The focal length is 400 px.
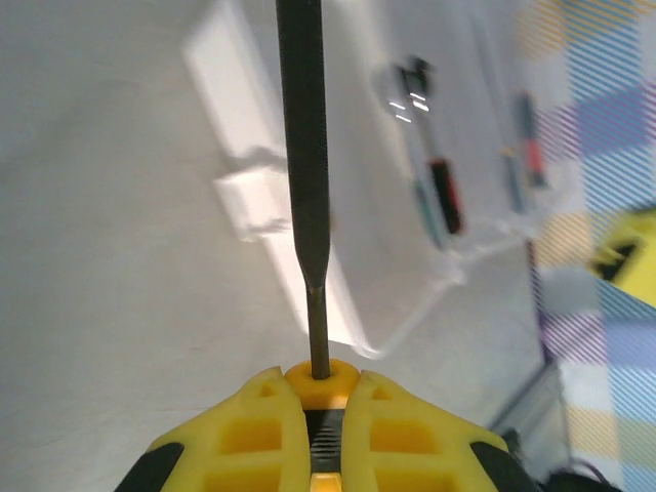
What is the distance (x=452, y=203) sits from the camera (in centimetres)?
33.6

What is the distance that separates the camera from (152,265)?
0.844ft

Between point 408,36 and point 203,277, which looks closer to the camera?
point 203,277

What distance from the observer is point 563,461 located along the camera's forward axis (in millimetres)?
724

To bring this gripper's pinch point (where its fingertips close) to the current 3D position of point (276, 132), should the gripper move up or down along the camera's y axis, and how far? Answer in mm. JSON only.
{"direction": "up", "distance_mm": 104}

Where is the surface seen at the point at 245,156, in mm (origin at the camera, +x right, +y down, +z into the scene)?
(-53, -63, 278)

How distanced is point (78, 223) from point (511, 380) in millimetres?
597

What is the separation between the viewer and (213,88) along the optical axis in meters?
0.272

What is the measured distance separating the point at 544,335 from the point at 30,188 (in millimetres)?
795

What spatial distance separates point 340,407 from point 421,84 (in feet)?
0.972

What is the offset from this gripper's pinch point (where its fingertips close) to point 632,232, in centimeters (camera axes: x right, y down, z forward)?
(14.9, -4.2, 9.9)

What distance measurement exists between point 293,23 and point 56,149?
0.211m

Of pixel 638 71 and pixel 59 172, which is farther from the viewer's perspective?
pixel 638 71

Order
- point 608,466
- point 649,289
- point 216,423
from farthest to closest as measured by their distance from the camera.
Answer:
point 608,466 → point 649,289 → point 216,423

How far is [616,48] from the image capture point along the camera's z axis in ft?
1.917

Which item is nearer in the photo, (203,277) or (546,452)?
(203,277)

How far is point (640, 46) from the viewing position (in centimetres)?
56.5

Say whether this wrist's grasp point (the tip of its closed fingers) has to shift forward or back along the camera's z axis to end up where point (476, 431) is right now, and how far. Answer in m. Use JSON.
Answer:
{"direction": "back", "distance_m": 0.027}

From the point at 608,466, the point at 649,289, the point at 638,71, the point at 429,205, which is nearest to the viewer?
the point at 649,289

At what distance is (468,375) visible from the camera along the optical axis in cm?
51.2

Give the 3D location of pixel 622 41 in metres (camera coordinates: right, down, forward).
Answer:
(0.436, -0.298, 0.578)

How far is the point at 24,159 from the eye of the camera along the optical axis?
215 millimetres

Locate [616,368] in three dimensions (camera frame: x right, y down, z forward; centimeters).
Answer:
(49.1, 20.2, 66.4)

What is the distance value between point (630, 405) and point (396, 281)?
1.866ft

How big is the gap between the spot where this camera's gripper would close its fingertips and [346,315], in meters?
0.182

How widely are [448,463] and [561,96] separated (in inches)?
29.36

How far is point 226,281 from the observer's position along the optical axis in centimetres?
29.2
